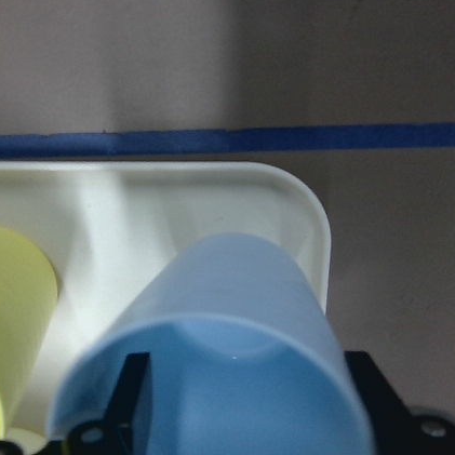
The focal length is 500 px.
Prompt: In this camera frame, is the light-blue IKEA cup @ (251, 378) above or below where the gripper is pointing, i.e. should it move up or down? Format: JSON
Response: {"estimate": "down"}

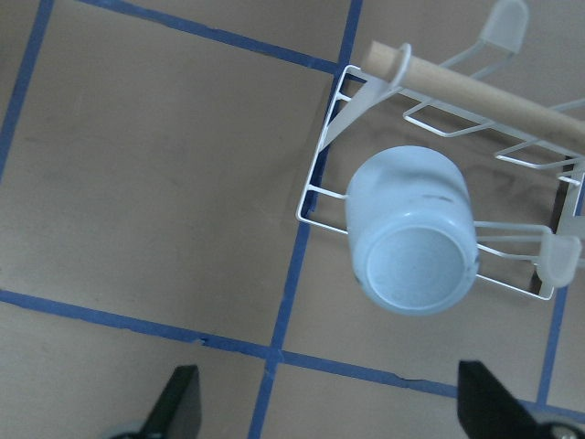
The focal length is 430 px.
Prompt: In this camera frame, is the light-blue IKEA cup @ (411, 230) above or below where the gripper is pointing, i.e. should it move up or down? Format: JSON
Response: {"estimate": "up"}

